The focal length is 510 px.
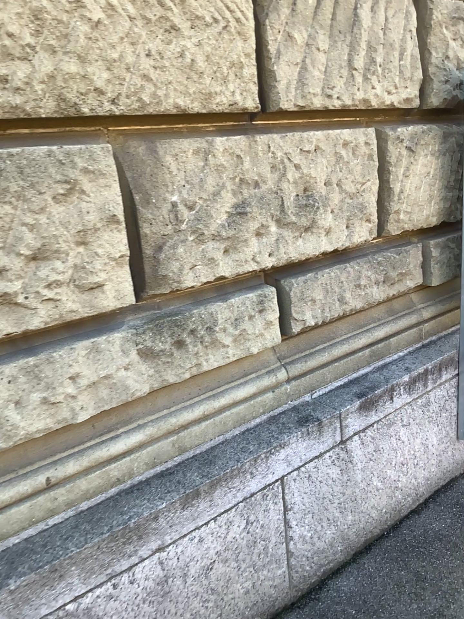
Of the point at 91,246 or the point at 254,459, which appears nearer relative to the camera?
the point at 91,246

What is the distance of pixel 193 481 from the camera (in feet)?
5.09

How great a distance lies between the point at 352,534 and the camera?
2.08 metres

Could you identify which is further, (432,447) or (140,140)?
(432,447)

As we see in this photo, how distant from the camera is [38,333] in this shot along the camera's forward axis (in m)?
1.37

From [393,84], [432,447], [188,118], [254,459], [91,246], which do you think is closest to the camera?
[91,246]

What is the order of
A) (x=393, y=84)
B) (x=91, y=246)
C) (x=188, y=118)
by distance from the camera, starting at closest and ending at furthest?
(x=91, y=246) < (x=188, y=118) < (x=393, y=84)

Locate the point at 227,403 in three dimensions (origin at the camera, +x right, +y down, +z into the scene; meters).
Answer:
(-0.01, 0.35, 1.76)

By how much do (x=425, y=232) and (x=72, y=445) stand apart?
181 centimetres

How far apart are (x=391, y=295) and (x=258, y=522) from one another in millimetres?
1122

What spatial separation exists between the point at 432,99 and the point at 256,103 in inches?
39.1

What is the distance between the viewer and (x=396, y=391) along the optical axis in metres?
2.12

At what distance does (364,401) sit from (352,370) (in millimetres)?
173

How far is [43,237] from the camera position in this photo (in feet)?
4.11

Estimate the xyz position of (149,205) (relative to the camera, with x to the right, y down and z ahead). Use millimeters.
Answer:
(-234, -280, 1479)

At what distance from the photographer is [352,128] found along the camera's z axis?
1998 mm

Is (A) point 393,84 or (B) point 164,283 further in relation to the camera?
(A) point 393,84

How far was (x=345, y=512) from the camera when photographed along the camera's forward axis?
6.66 feet

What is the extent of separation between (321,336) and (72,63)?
1.31m

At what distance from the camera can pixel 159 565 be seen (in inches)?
58.3

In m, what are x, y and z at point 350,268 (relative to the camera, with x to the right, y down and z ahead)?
(0.47, -0.14, 2.03)

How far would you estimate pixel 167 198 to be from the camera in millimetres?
1502

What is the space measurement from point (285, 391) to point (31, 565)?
3.31 ft
